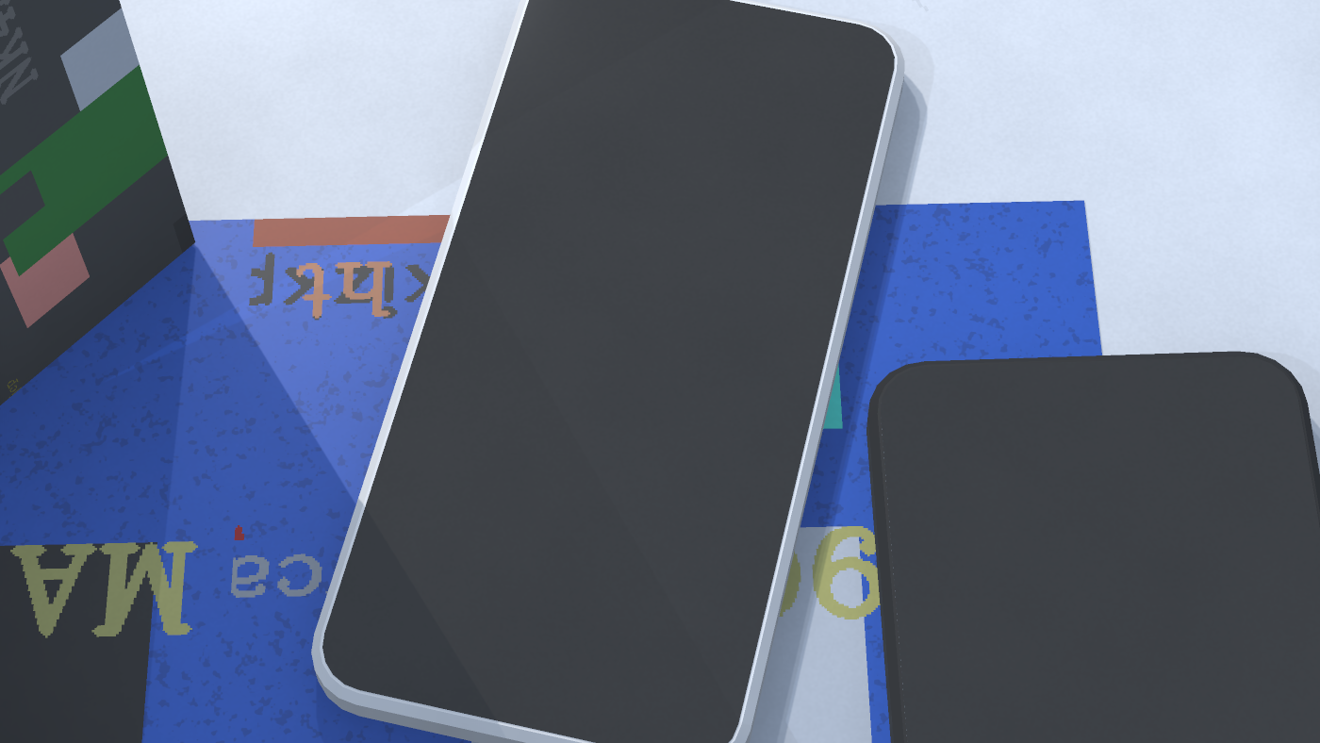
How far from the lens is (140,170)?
0.443 m

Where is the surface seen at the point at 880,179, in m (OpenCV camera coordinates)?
(0.040, -0.034, 0.471)

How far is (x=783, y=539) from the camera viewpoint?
0.434 metres

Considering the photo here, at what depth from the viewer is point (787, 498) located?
438 mm

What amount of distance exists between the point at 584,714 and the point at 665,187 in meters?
0.101

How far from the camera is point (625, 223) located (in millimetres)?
464

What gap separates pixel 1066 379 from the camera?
1.469 feet

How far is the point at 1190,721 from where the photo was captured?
0.418 m

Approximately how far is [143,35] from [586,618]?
150 mm

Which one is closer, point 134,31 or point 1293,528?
point 1293,528

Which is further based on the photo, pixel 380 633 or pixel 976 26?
pixel 976 26

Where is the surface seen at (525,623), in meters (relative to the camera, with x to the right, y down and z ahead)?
(-0.022, 0.041, 0.427)

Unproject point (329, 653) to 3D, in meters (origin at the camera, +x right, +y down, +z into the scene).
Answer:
(-0.054, 0.046, 0.425)

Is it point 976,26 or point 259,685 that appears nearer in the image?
point 259,685

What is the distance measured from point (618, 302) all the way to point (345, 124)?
0.221ft

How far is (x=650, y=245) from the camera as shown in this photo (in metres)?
0.461

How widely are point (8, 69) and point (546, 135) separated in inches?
4.28

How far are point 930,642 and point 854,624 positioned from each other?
0.051 feet

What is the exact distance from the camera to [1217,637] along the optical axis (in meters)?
0.425

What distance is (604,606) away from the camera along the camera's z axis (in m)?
0.428

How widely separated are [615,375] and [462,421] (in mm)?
27
